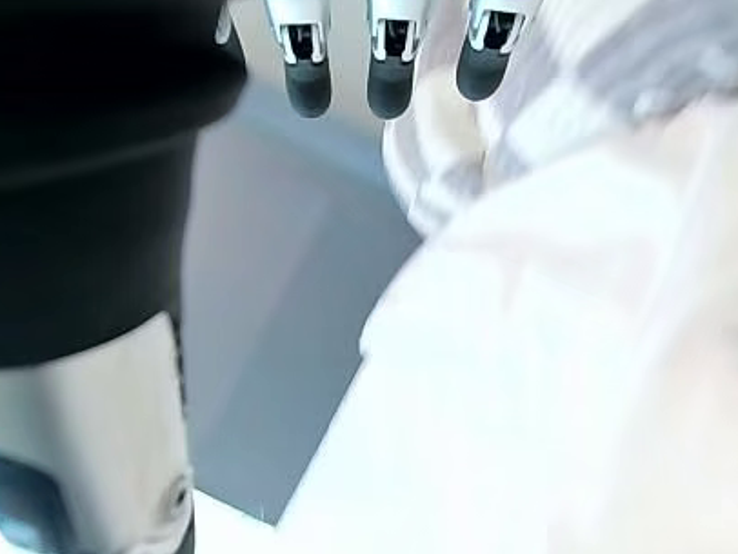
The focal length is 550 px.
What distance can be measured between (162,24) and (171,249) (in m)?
0.025

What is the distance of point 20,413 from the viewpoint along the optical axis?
63 mm

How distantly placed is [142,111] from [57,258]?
17 mm

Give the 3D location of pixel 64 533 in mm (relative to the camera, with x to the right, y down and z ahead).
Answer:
(-40, 33, 73)

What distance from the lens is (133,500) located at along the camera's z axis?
0.247 ft

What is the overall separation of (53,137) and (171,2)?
0.017m

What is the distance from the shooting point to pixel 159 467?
0.077m

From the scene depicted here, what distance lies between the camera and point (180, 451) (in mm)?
81

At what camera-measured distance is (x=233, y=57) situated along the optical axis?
59 millimetres

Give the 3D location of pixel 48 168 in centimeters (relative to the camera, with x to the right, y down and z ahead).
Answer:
(-2.9, -1.0, 4.9)

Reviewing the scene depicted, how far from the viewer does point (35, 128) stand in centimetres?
4.7

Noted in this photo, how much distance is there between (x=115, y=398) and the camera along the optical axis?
6.7 cm

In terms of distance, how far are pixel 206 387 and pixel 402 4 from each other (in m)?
1.009

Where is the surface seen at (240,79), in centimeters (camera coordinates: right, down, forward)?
(-1.4, -2.2, 5.9)

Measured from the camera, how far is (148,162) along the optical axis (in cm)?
5.5

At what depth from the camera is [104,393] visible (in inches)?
2.60
